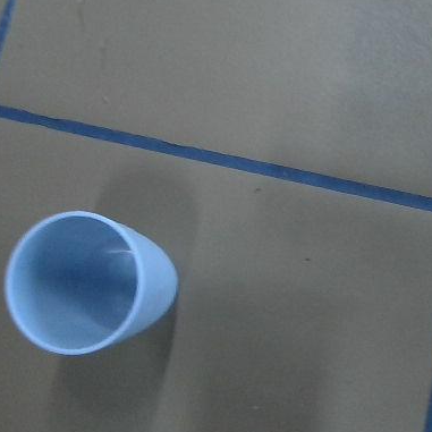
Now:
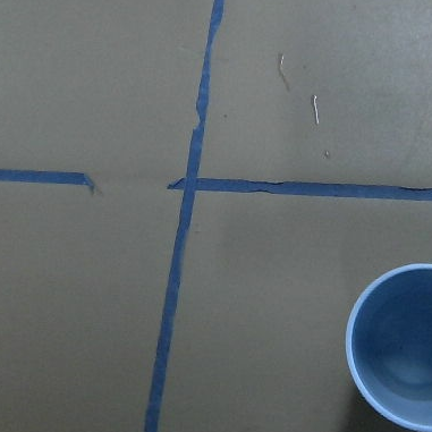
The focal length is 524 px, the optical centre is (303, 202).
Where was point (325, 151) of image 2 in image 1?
[105, 96]
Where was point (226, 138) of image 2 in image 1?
[17, 69]
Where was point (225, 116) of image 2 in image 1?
[20, 46]
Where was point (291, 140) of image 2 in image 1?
[76, 80]
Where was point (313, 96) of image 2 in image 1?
[104, 41]
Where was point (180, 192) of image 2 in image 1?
out of view
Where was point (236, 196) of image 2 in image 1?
[16, 126]
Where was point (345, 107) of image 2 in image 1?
[131, 56]
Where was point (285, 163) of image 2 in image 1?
[66, 102]
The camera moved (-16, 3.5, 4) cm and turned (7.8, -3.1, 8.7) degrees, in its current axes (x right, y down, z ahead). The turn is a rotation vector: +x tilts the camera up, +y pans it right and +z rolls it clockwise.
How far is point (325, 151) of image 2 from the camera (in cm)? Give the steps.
Same point in image 1: (105, 96)
Lens distortion: small
Without the rotation = (105, 96) rotated by (-7.8, 3.1, -8.7) degrees = (131, 198)
Disparity in x = 131 − 325 = -194 px
Pixels from centre = 131 − 303 = -172 px
Depth = (focal length × move right − pixels from centre × move ahead) / disparity = (524 × (-16) − (-172) × 4) / (-194) = (-8384 − (-688)) / (-194) = -7696 / (-194) = 39.7 cm
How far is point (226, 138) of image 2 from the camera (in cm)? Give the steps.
Same point in image 1: (17, 69)
Lens distortion: small
Without the rotation = (17, 69) rotated by (-7.8, 3.1, -8.7) degrees = (47, 185)
Disparity in x = 47 − 226 = -179 px
Pixels from centre = 47 − 303 = -256 px
Depth = (focal length × move right − pixels from centre × move ahead) / disparity = (524 × (-16) − (-256) × 4) / (-179) = (-8384 − (-1024)) / (-179) = -7360 / (-179) = 41.1 cm
